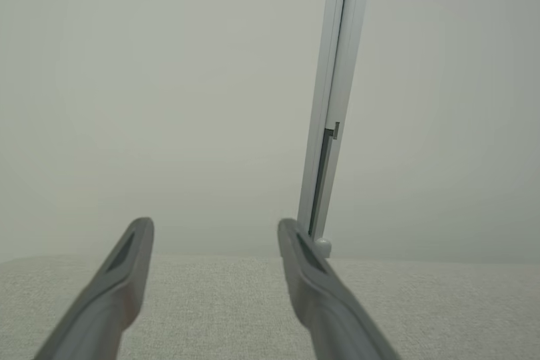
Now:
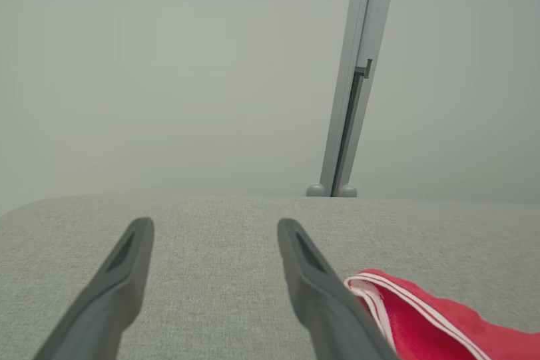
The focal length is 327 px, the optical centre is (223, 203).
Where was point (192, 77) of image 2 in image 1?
[170, 136]
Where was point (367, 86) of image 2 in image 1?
[336, 147]
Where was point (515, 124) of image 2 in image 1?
[476, 182]
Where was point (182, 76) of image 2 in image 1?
[160, 134]
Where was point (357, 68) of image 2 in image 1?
[327, 129]
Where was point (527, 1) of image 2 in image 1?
[478, 73]
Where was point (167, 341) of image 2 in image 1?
out of view
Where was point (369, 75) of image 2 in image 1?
[338, 136]
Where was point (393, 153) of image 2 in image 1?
[364, 208]
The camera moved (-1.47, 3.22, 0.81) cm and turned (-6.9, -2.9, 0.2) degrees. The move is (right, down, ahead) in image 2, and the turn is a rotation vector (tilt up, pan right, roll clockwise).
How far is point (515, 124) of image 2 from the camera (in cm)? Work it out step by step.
In image 1: (476, 182)
Lens distortion: too large to triangulate
Depth ≈ 63.6 cm
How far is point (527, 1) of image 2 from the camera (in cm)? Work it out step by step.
In image 1: (478, 73)
Lens distortion: too large to triangulate
Depth ≈ 53.1 cm
